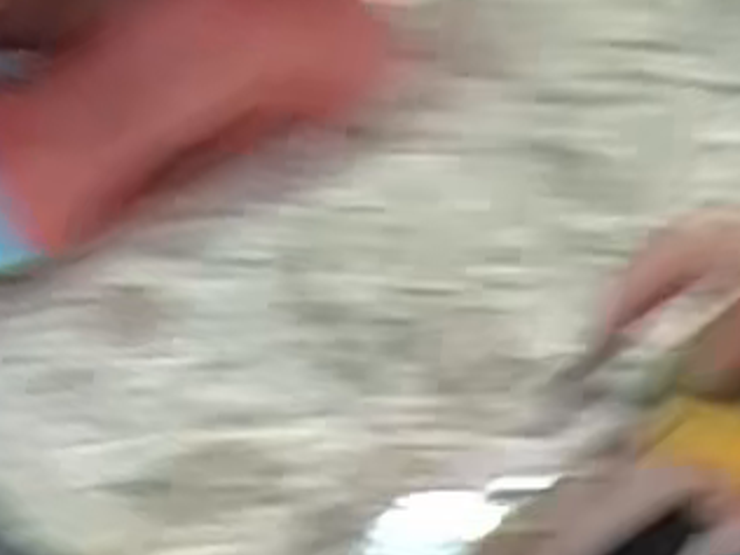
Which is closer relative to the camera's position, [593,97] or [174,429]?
[174,429]

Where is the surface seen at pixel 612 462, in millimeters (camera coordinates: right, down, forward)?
(83, 63, 554)

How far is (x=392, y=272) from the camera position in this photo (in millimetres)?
610

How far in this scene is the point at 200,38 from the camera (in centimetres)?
60.3

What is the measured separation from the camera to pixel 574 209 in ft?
2.065

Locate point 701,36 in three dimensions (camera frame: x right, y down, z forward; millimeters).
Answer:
(135, -98, 673)

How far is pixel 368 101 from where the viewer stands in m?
0.656

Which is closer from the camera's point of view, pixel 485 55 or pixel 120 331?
pixel 120 331

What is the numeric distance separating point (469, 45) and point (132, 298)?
17.6cm

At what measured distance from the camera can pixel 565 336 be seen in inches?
23.33

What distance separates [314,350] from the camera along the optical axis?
0.591 metres

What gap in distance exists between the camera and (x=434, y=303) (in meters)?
0.599

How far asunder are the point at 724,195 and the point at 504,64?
10.8cm

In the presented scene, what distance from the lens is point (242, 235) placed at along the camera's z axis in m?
0.625

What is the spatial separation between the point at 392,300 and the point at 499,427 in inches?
2.62

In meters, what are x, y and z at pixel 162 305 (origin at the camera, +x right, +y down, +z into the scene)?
(-0.079, 0.011, 0.611)

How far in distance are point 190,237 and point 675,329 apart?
23.6 cm

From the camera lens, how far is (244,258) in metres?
0.622

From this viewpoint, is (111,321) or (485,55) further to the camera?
(485,55)
